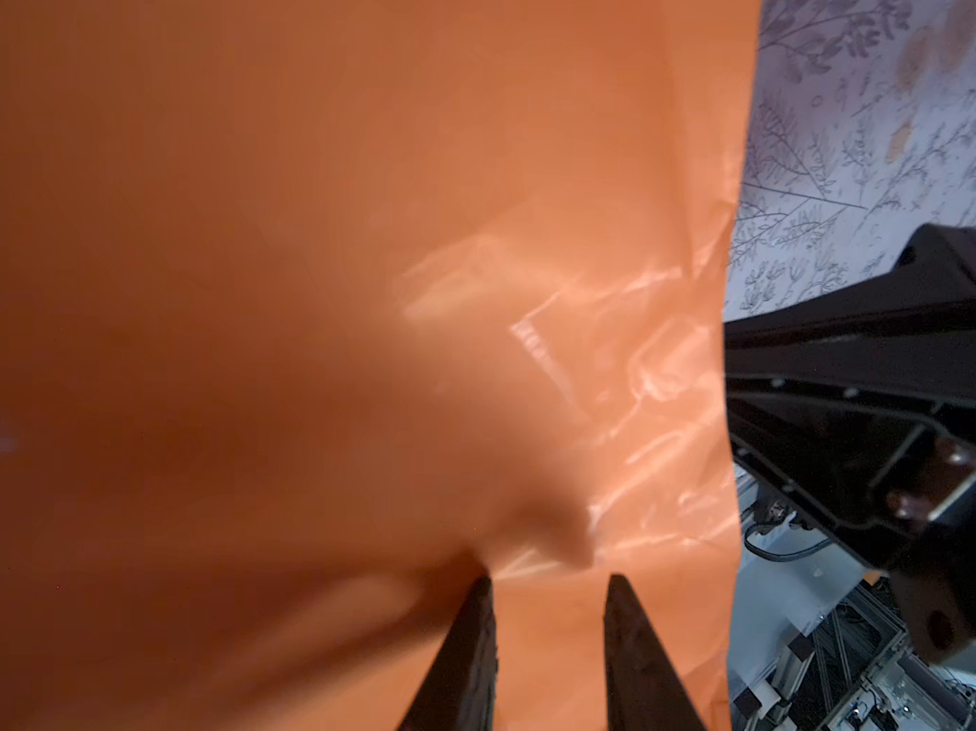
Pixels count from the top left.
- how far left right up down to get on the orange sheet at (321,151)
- Shift 1.0 inches to the left and 3.2 inches up.
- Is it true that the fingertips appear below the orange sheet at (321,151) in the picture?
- Yes.
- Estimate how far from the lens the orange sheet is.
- Looks like 1.9 inches.
